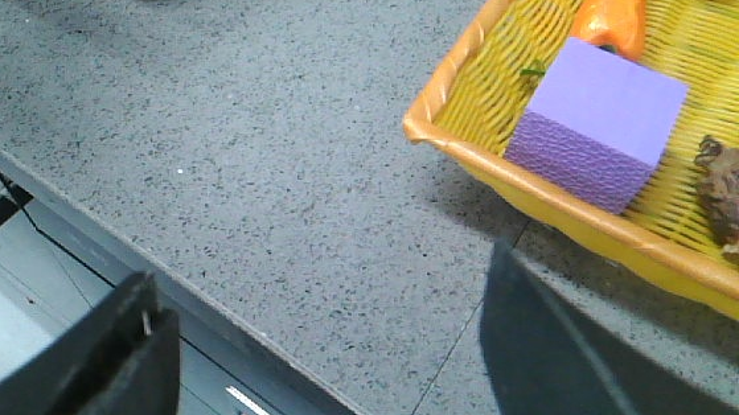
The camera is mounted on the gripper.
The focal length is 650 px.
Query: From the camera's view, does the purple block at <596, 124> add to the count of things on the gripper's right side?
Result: yes
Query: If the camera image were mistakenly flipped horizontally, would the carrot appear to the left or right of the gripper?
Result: left
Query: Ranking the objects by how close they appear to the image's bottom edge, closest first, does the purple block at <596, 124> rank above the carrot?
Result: yes
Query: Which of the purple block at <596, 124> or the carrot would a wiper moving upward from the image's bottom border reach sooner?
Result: the purple block
